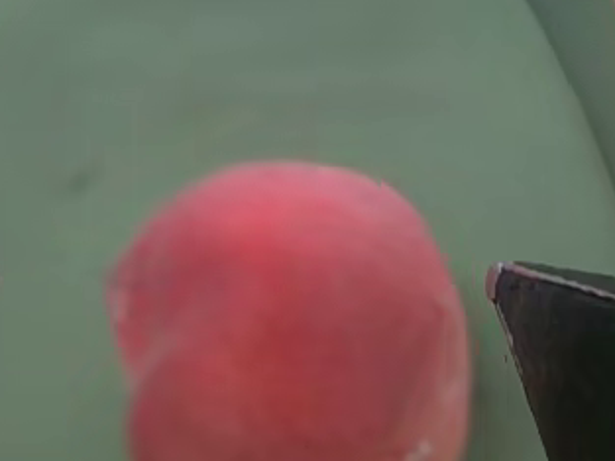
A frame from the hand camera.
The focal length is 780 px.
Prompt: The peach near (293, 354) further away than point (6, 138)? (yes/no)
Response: no

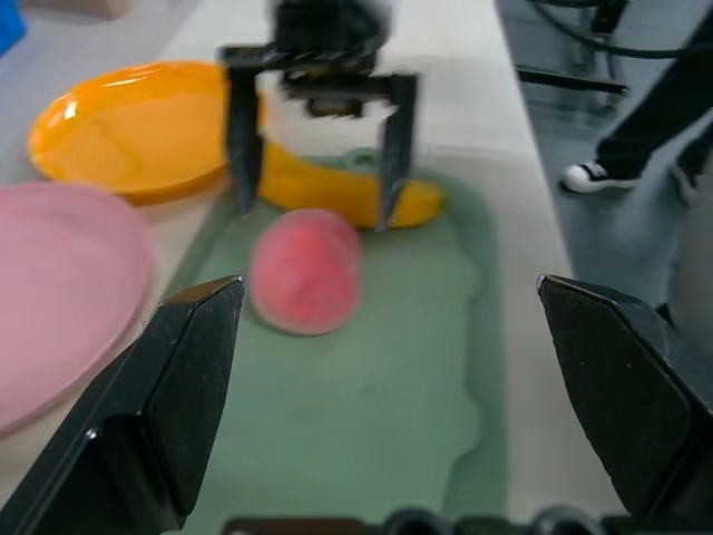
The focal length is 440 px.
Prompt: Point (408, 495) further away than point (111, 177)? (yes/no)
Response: no

